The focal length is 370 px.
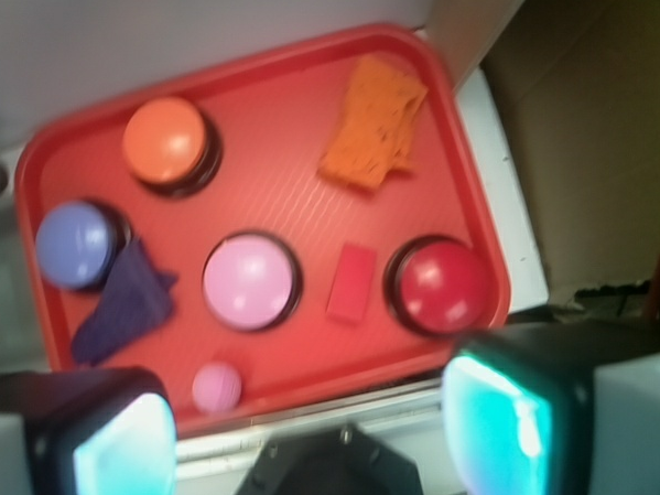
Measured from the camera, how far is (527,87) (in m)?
0.316

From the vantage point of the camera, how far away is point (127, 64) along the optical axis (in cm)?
29.0

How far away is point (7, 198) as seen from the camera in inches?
12.64

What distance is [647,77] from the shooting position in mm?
205

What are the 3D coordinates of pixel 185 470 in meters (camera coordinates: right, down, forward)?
(-0.124, 0.192, 0.292)

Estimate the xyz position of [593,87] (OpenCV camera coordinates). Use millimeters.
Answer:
(186, -113, 249)

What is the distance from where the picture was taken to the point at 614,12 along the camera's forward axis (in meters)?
0.214

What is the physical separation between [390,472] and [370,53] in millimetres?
364

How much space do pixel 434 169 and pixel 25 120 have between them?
381mm

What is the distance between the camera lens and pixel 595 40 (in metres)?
0.235

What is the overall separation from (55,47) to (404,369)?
1.227ft

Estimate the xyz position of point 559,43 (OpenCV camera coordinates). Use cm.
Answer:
(17.4, -15.5, 26.8)

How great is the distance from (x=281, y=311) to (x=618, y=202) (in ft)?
0.851

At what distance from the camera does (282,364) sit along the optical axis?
0.311m

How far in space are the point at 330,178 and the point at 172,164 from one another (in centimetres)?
13.5

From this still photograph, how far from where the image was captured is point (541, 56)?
0.955 ft

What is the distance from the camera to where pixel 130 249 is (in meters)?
0.303

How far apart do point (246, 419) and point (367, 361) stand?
11.5 cm
